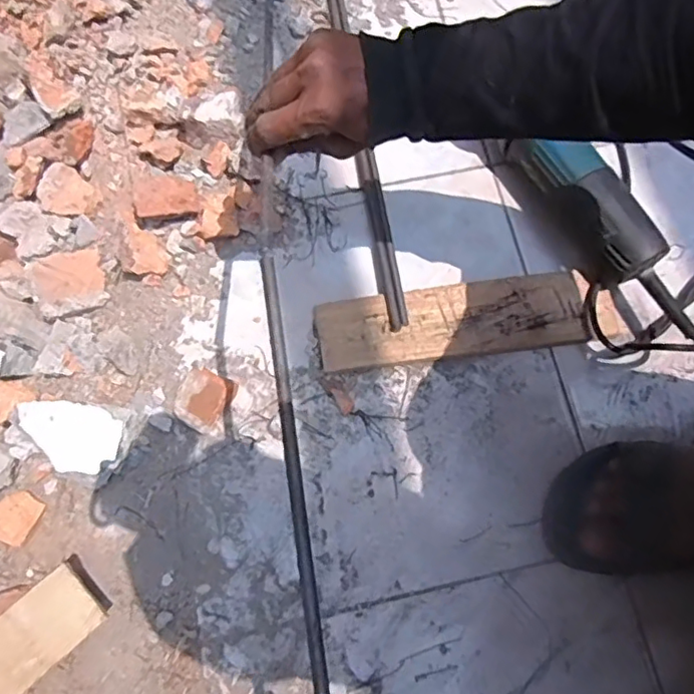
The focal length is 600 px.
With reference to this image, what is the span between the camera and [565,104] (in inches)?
15.28

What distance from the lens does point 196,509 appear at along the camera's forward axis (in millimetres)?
546

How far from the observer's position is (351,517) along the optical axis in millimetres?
546

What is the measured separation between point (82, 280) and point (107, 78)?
228 mm

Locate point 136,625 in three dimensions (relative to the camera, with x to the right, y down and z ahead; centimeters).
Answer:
(-18.2, 24.1, 52.3)

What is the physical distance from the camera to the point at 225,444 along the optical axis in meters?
0.563

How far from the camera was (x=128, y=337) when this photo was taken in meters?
0.584

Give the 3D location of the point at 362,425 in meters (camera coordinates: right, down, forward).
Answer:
(0.015, 0.074, 0.569)

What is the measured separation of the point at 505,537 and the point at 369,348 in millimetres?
210

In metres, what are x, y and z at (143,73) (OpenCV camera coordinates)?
(-0.221, -0.297, 0.658)

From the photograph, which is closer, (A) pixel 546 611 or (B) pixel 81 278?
(A) pixel 546 611

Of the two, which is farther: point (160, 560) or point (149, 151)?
point (149, 151)

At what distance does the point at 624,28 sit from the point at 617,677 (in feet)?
1.603

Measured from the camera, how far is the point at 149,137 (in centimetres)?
64.0

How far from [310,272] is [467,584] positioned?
1.077ft

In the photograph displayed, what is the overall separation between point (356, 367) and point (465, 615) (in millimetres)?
237

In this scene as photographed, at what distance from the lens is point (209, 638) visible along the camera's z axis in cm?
51.6

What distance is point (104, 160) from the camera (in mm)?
631

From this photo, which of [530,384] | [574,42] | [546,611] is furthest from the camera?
[530,384]

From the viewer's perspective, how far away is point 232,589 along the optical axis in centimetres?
52.6

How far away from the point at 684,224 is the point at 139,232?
55.8cm

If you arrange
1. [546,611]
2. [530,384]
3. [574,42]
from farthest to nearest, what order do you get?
[530,384] → [546,611] → [574,42]
